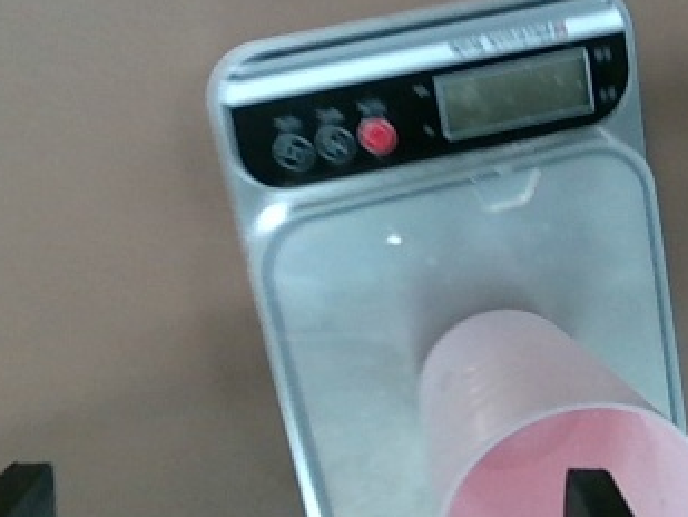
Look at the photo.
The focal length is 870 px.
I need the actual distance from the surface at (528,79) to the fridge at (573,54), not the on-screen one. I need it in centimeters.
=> I can't spot any fridge.
